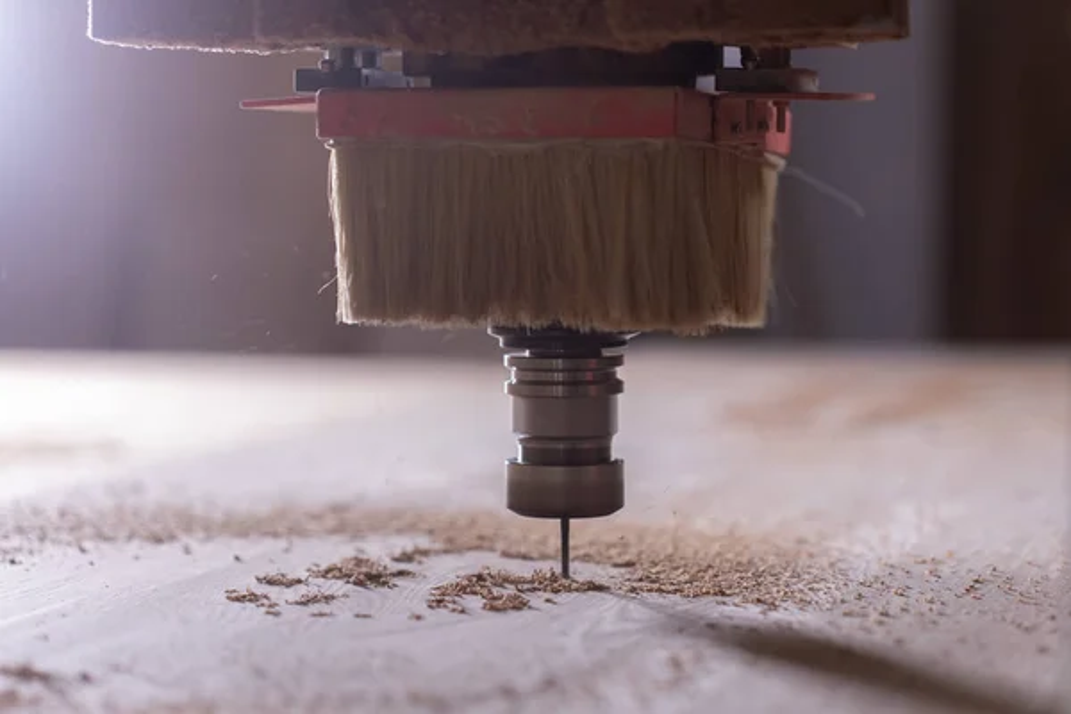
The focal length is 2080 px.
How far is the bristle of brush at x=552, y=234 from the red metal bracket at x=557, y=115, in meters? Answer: 0.051 m
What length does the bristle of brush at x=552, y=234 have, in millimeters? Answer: 180 mm
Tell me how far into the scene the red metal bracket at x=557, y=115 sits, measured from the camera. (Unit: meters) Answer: 0.852 m
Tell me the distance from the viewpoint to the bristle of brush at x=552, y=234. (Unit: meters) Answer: 0.867 m
